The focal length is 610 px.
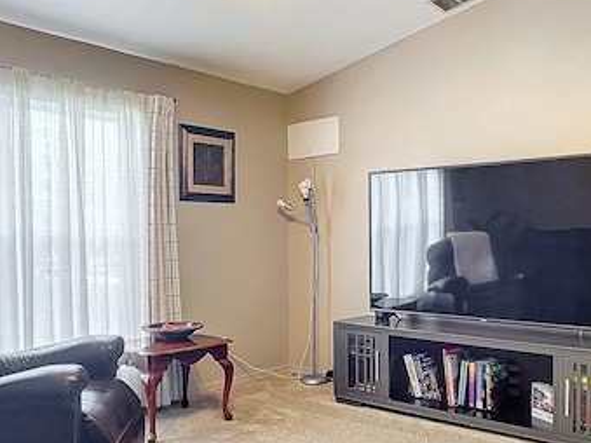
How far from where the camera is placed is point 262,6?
3.41 metres

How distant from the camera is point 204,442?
3194 mm

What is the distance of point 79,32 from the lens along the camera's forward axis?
136 inches

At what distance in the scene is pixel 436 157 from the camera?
13.2 feet

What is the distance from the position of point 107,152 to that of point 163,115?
449 millimetres

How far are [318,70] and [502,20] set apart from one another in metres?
1.35

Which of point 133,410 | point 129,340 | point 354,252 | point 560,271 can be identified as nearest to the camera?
point 133,410

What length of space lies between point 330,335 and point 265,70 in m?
2.02

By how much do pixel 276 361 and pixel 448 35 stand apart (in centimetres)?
269

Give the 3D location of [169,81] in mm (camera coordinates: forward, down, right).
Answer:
(4060, -933, -833)

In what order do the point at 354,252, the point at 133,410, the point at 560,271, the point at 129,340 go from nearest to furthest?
1. the point at 133,410
2. the point at 560,271
3. the point at 129,340
4. the point at 354,252

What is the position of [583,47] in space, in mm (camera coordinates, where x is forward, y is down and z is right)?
(3422, -983, 1632)

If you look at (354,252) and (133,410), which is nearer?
(133,410)

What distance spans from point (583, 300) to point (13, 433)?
2.64 m

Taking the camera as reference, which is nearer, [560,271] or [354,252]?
[560,271]

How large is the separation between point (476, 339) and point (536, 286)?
0.42 meters

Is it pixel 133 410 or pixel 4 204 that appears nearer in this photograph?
pixel 133 410

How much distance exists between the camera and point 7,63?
3.23 m

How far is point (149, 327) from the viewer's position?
3516mm

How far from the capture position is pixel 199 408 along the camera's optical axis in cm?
382

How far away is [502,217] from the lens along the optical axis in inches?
132

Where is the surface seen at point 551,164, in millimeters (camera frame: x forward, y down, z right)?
(3159, -296, 1342)

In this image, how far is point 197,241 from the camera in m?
4.20
